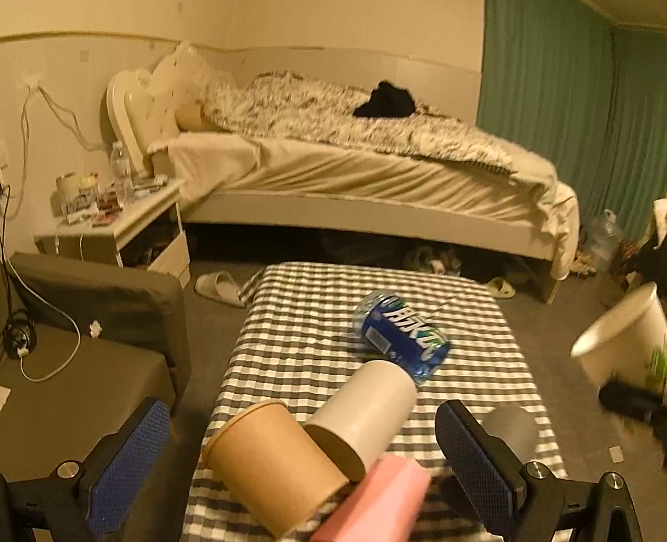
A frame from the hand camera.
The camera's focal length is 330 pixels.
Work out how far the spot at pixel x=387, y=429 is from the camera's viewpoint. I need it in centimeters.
Around 25.1 cm

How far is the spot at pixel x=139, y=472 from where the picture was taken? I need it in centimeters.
Around 7.1 cm

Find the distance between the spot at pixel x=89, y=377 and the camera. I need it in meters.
Around 0.510 m

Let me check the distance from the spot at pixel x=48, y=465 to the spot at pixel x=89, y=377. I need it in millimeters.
Around 221 mm

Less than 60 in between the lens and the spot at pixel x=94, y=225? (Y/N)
Y

